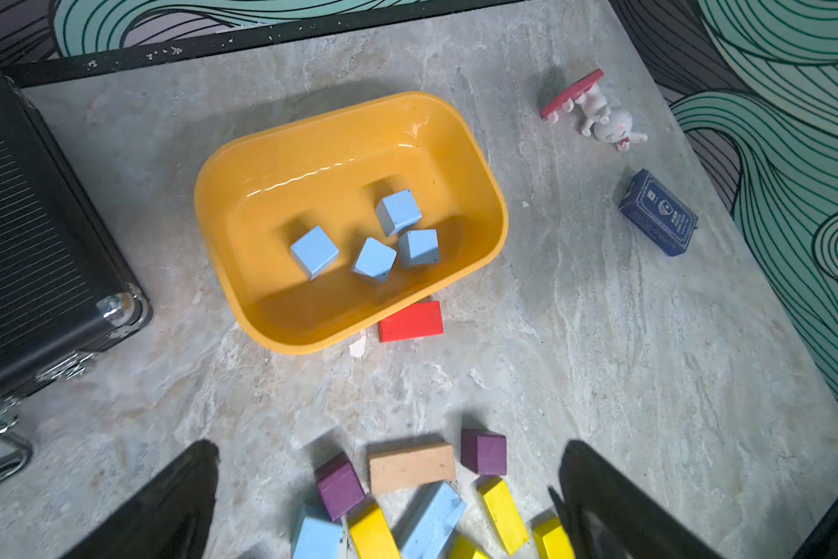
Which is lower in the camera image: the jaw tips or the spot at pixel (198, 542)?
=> the spot at pixel (198, 542)
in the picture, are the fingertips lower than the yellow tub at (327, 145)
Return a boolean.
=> true
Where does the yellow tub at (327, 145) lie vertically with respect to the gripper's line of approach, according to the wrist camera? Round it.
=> up 3 centimeters
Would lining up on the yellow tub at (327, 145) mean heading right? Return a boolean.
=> false
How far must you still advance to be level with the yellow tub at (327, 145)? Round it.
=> around 27 centimeters
